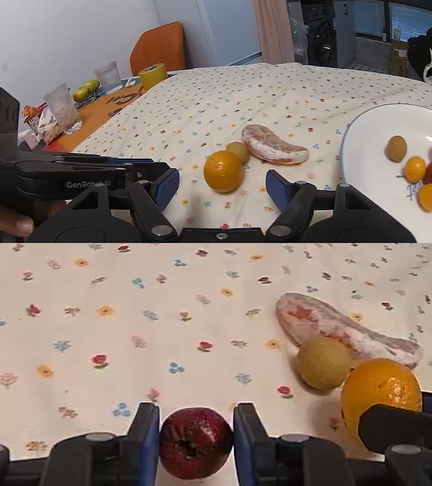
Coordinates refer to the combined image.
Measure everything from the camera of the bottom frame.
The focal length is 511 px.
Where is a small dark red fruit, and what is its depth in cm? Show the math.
Pixel: (196, 443)
Edges: (195, 406), (195, 479)
Span in the image = 479 - 406 = 73 px
Actual span ≈ 2.1 cm
Depth = focal length × actual span / span in the image = 511 × 2.1 / 73 = 14.7 cm
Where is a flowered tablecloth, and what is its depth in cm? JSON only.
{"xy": [0, 263], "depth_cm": 26.1}
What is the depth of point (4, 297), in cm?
24.0
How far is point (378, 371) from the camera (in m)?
0.202
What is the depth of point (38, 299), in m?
0.245
